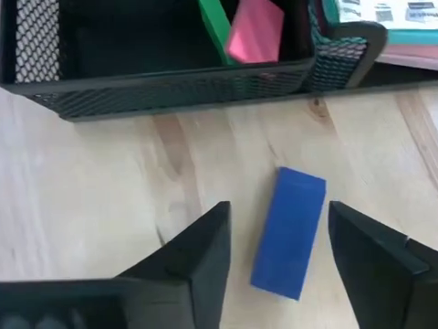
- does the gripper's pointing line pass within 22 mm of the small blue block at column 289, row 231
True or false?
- True.
